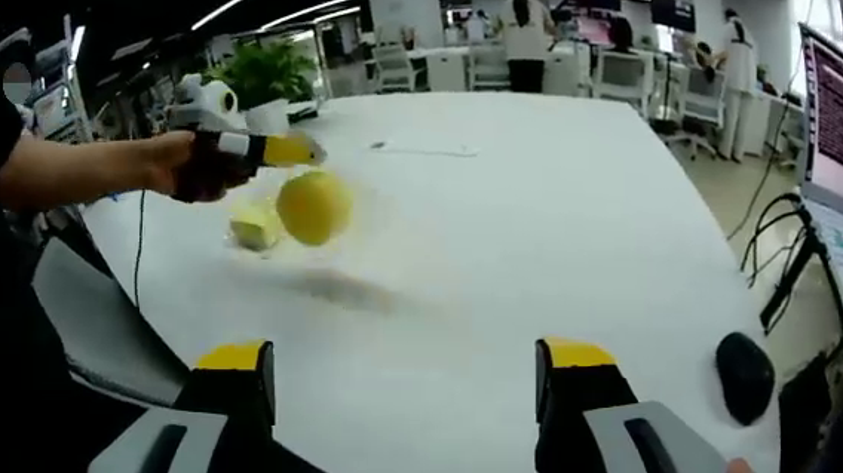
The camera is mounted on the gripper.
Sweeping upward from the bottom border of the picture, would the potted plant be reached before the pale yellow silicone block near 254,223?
no
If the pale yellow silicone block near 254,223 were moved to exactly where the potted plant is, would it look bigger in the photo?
no
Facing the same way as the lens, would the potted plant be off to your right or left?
left
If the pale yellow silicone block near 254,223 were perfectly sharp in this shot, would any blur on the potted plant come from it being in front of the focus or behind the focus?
behind the focus
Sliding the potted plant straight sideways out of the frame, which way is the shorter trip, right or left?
left
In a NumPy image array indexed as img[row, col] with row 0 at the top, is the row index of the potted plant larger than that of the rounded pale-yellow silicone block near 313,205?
no
